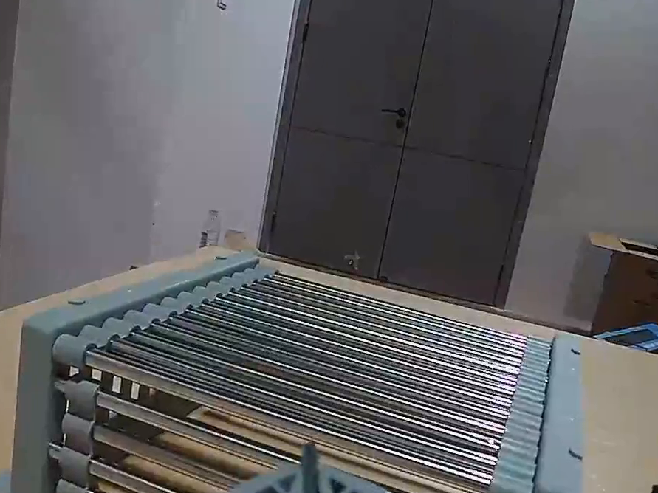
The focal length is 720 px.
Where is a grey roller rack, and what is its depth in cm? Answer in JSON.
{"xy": [328, 369], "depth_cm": 33.0}
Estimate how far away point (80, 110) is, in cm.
216.7
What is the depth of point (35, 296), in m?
2.139
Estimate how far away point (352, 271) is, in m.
4.494
